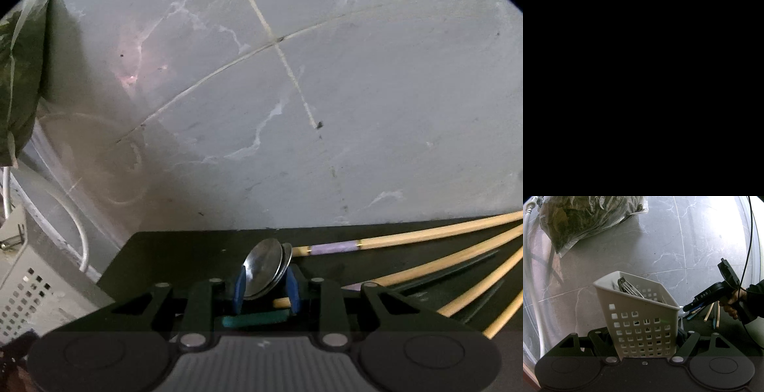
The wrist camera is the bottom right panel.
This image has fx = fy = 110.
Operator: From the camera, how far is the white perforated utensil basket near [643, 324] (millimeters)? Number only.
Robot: 99
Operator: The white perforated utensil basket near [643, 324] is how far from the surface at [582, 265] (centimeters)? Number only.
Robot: 27
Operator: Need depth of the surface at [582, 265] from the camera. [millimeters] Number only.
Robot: 276
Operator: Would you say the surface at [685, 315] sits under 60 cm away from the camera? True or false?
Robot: true
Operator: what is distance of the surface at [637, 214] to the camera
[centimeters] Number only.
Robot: 27
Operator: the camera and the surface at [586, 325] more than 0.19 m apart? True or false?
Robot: true
